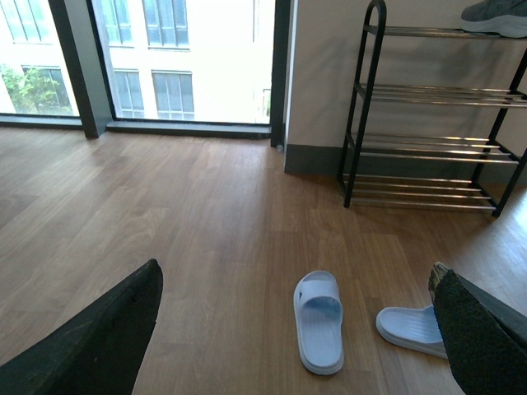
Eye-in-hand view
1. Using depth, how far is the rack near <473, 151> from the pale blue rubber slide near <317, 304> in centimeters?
86.0 cm
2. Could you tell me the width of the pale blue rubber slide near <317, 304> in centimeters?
9.3 cm
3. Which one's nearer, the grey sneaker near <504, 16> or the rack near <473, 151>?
the grey sneaker
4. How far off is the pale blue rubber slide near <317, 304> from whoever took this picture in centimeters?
69.9 cm
